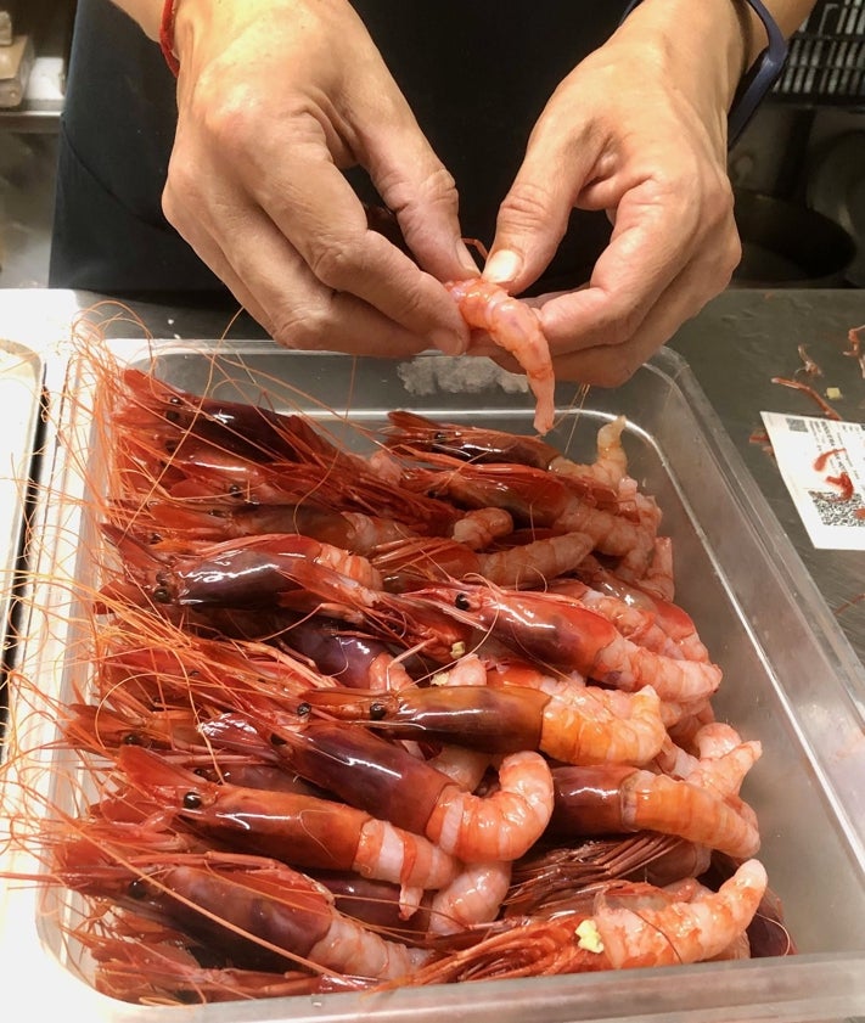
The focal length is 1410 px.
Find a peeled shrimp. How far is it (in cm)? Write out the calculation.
Location: (680, 923)
Opposite edges: (604, 946), (762, 897)
Size in pixels = √((762 − 604)² + (946 − 897)²) = 165 px
Real size ≈ 5.6 cm
Distance from the camera = focal length × real size / size in pixels = 1410 × 5.6 / 165 = 47.9 cm
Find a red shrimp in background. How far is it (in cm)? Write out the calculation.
Location: (239, 908)
Opposite edges: (60, 853), (428, 959)
Size in pixels = √((428 − 60)² + (959 − 853)²) = 383 px
Real size ≈ 12.7 cm
Distance from the camera = focal length × real size / size in pixels = 1410 × 12.7 / 383 = 46.8 cm
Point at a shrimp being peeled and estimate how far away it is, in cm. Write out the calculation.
Location: (511, 337)
Opposite edges: (472, 280), (555, 415)
Size in pixels = √((555 − 472)² + (415 − 280)²) = 158 px
Real size ≈ 5.6 cm
Distance from the camera = focal length × real size / size in pixels = 1410 × 5.6 / 158 = 50.0 cm
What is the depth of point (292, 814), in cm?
48.1
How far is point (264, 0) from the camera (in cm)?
48.9
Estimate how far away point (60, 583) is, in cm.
54.1
